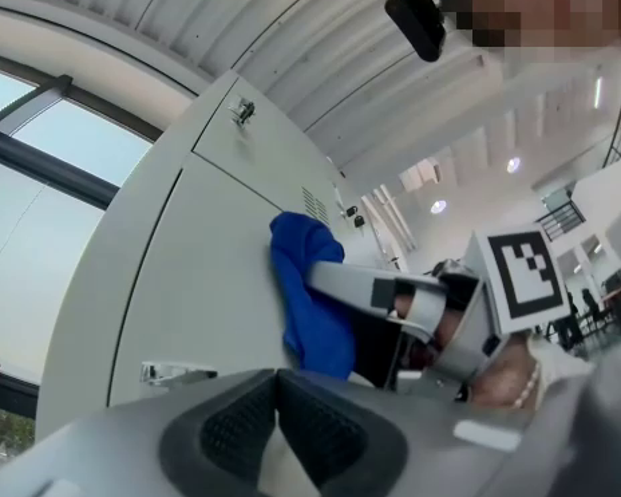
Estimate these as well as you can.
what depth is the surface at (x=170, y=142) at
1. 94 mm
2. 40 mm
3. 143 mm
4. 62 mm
3.
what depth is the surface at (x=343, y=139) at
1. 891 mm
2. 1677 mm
2.
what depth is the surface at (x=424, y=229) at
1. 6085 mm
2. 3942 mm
1.
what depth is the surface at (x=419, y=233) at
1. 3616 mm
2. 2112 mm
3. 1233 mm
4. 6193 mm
4.
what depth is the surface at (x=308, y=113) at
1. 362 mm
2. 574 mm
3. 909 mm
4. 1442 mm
4.
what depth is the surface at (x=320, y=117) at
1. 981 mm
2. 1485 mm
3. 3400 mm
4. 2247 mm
2.
